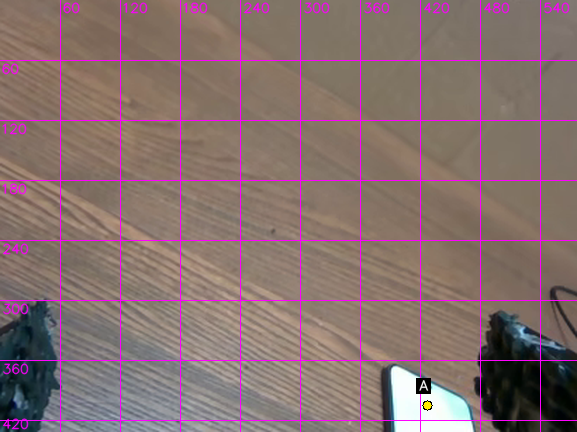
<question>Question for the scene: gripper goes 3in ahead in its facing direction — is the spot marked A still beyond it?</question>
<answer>Yes.</answer>
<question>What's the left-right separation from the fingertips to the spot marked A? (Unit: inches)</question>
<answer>4.2in to the right.</answer>
